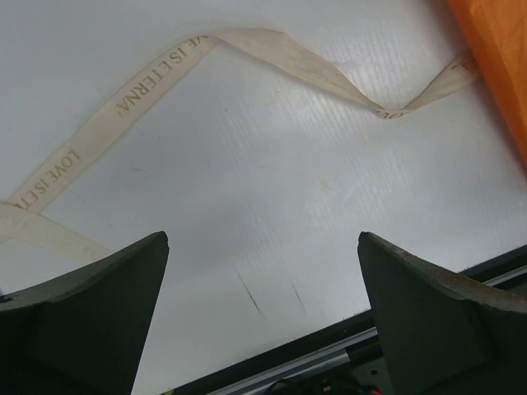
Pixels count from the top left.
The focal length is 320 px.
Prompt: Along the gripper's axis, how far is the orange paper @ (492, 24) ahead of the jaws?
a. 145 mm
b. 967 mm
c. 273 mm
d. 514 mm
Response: a. 145 mm

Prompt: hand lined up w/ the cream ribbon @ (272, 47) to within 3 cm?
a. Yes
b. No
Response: a. Yes

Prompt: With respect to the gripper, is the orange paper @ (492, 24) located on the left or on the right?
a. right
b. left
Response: a. right

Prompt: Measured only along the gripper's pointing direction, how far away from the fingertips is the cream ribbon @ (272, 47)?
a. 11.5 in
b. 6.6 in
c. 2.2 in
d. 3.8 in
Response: b. 6.6 in

